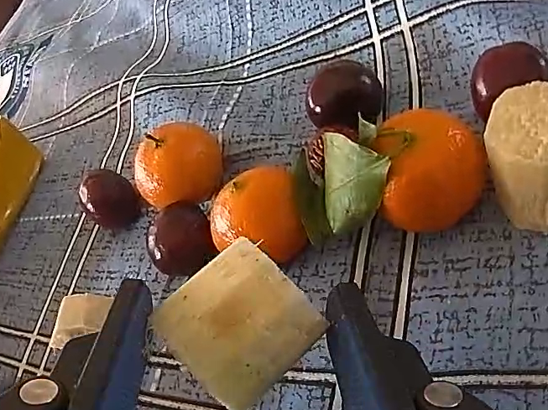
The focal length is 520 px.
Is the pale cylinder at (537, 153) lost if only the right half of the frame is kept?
No
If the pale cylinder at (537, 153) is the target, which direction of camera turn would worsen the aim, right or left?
Left
